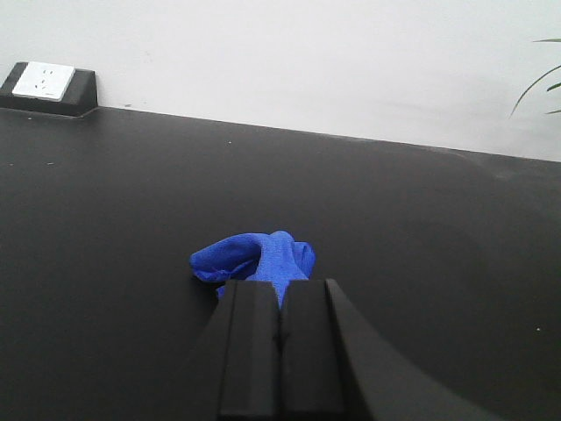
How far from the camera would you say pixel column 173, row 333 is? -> 31.6 cm
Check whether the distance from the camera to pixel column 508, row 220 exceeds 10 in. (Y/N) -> Y
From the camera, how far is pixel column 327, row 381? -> 8.3 cm
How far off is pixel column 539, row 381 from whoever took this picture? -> 32.1 cm
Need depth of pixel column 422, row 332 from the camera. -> 35.5 cm
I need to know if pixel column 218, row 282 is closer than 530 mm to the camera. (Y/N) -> Y
